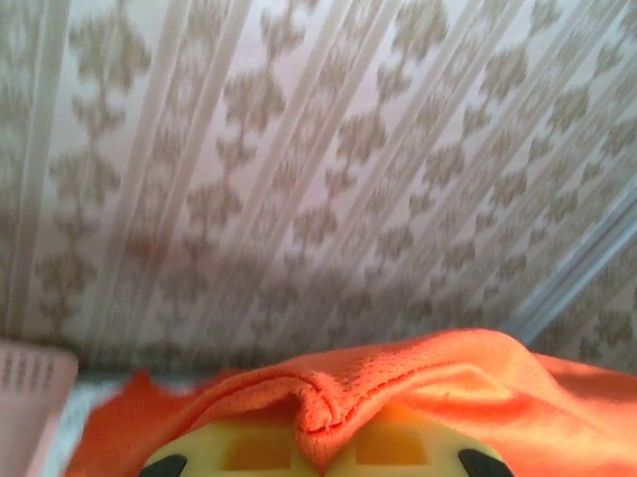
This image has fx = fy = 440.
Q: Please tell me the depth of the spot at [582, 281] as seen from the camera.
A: 33.2 in
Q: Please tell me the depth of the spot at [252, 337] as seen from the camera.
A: 27.3 in
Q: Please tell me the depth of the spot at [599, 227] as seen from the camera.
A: 32.0 in
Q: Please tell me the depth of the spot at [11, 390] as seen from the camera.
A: 20.4 in
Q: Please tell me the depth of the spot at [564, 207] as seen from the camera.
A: 29.4 in
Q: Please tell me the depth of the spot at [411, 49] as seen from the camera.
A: 19.1 in
